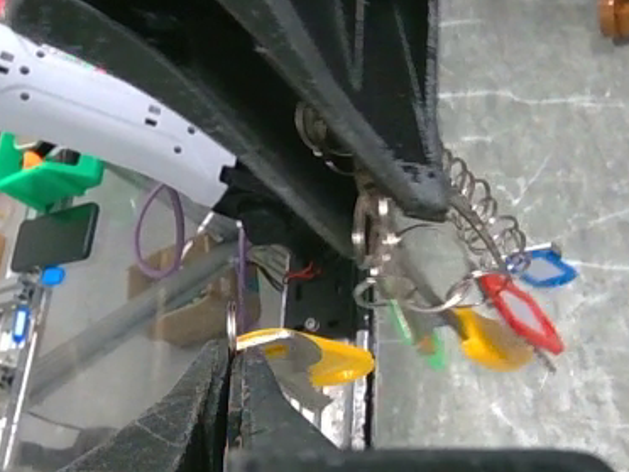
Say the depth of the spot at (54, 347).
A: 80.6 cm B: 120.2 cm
A
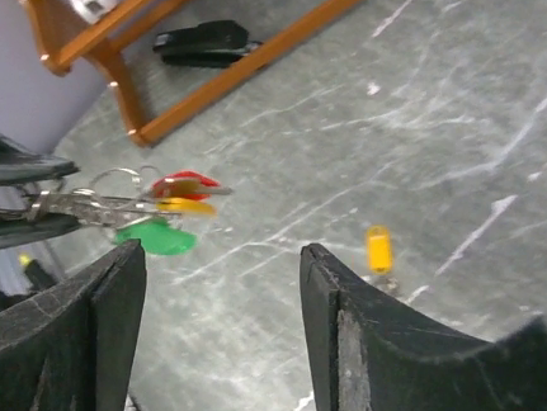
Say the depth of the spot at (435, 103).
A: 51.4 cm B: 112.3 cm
A
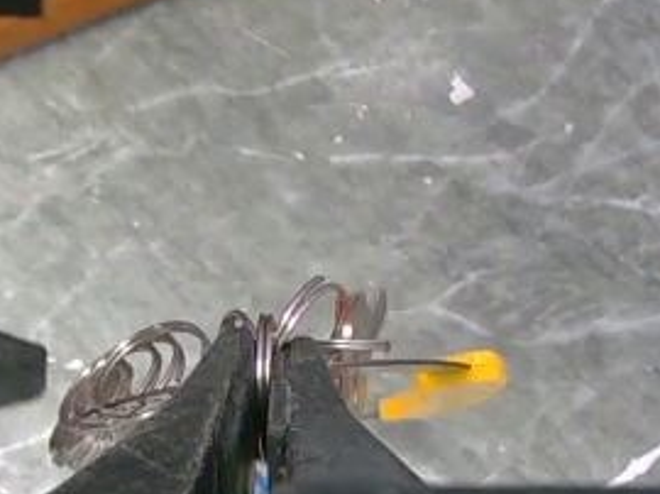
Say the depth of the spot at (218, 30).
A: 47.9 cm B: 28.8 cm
A
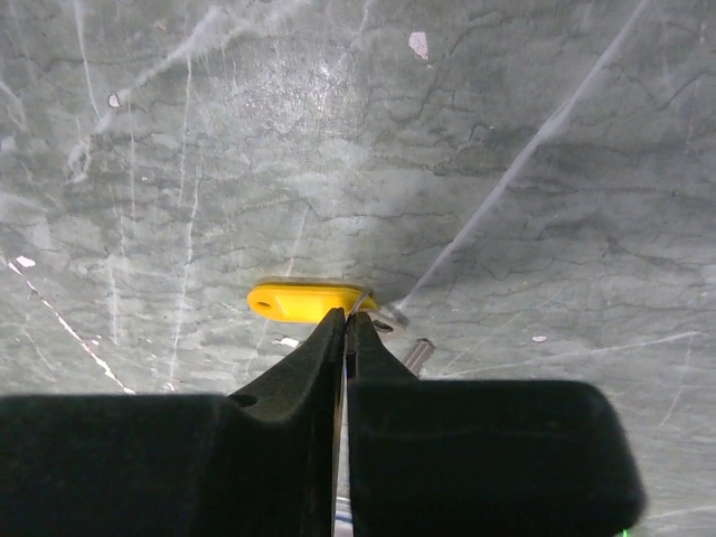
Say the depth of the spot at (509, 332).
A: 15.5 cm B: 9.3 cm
A
